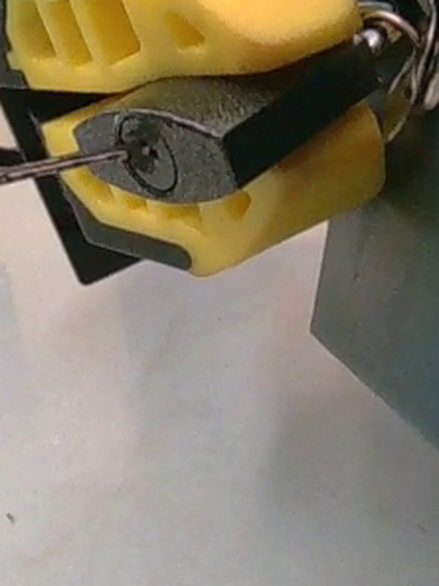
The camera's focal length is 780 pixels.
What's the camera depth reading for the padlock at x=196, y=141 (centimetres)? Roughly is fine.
9cm.
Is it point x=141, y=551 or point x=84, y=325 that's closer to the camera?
Point x=141, y=551.
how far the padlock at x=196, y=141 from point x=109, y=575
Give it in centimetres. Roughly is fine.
11cm.
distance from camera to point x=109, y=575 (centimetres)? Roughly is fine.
17cm.
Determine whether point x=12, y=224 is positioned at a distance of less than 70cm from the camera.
Yes.
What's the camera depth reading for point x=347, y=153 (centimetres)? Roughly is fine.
10cm.
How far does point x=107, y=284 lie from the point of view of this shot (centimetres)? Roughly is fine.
35cm.
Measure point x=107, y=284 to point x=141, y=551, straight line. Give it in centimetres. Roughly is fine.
19cm.
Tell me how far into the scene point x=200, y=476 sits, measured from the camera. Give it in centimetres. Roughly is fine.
20cm.
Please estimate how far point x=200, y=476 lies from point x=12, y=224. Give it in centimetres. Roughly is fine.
33cm.
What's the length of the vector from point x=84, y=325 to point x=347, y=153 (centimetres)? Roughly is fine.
22cm.
